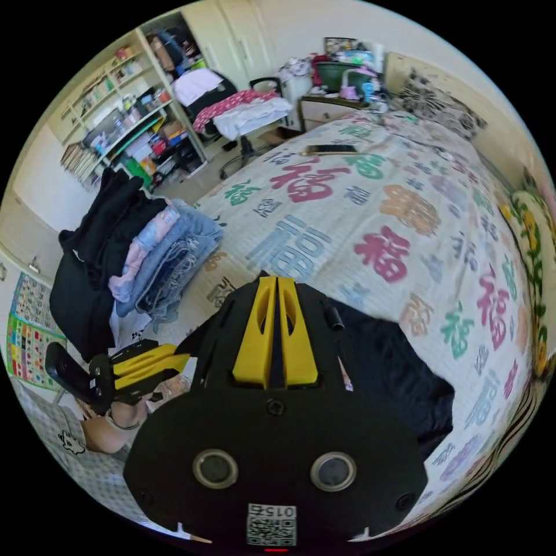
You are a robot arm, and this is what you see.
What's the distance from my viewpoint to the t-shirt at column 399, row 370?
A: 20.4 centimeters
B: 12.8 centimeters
A: 20.4 centimeters

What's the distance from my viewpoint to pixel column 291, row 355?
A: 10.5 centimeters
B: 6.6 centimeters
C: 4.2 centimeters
B: 6.6 centimeters

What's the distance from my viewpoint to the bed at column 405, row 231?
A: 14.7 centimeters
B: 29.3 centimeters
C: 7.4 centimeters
B: 29.3 centimeters

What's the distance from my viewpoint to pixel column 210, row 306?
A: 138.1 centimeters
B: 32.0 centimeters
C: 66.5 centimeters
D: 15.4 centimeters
B: 32.0 centimeters

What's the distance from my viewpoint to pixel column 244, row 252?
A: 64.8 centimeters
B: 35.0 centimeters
B: 35.0 centimeters

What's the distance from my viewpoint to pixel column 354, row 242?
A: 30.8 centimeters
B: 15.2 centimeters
A: 30.8 centimeters

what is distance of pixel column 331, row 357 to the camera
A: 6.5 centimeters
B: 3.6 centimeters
A: 6.5 centimeters

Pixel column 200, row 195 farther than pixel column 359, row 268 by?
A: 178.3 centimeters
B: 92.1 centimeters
B: 92.1 centimeters

